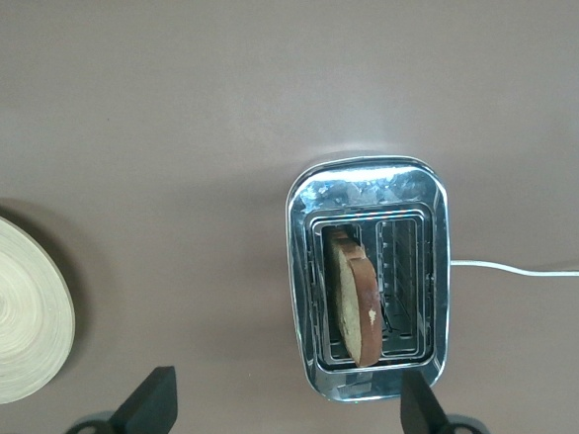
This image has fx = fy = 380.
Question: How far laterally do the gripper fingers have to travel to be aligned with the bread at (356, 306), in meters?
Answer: 0.044 meters to the right

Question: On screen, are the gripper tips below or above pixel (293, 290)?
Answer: below

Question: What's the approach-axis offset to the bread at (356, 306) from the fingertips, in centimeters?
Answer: 15.7 centimeters

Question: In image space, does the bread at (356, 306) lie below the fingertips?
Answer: no

